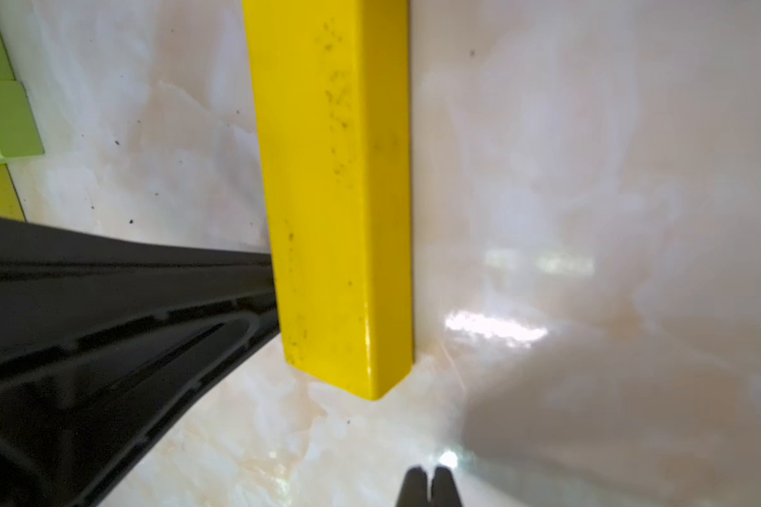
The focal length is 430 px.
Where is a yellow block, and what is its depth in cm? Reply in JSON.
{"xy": [324, 3], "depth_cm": 7.1}
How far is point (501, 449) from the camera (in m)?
0.09
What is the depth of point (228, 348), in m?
0.10
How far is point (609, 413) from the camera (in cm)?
7.9
